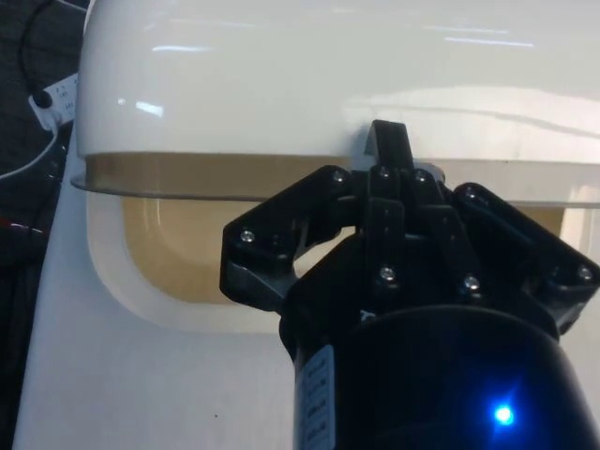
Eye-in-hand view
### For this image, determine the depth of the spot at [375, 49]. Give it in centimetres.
26.0 centimetres.

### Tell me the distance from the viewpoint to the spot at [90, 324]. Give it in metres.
0.542 metres.

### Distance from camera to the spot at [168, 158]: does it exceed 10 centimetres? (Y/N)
Y.

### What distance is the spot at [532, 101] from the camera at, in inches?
10.5 inches.

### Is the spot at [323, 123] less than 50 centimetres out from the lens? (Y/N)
Y.

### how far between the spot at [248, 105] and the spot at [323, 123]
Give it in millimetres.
35 millimetres.

